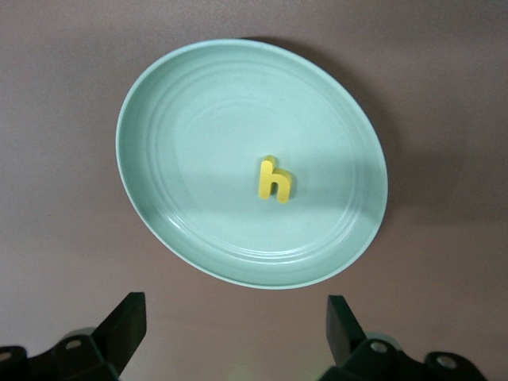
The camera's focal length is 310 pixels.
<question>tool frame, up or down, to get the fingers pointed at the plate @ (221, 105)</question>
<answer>Go up.</answer>
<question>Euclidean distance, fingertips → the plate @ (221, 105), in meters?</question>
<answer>About 0.137 m from the plate.</answer>
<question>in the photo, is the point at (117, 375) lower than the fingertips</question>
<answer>Yes.</answer>
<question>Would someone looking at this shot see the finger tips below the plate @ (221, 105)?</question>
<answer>Yes.</answer>
